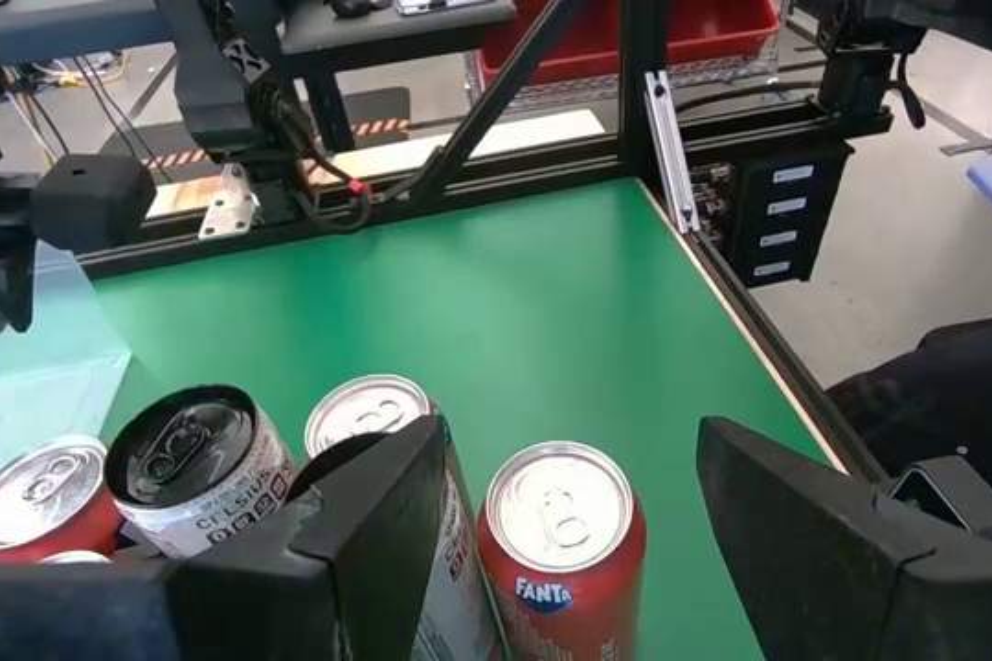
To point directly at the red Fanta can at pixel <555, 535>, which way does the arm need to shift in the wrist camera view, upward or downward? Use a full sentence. The gripper, to aim squarely at the red Fanta can at pixel <555, 535>, must move in the image down.
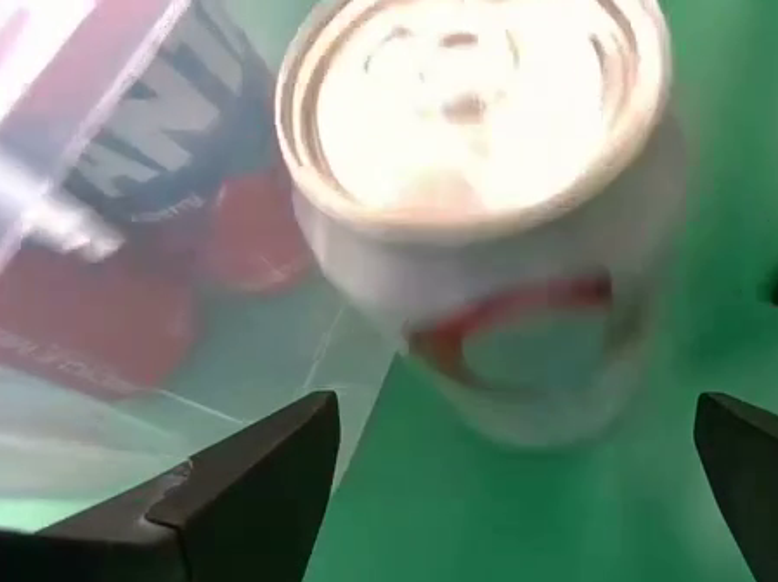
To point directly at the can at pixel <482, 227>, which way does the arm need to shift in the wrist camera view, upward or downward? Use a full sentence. The gripper, to aim squarely at the can at pixel <482, 227>, must move in the image up.
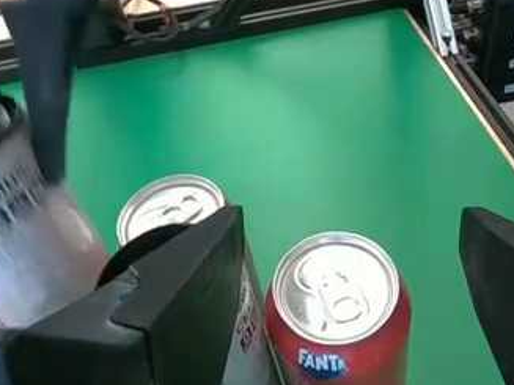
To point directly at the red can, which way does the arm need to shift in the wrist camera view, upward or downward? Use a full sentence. The gripper, to aim squarely at the red can, must move in the image down.
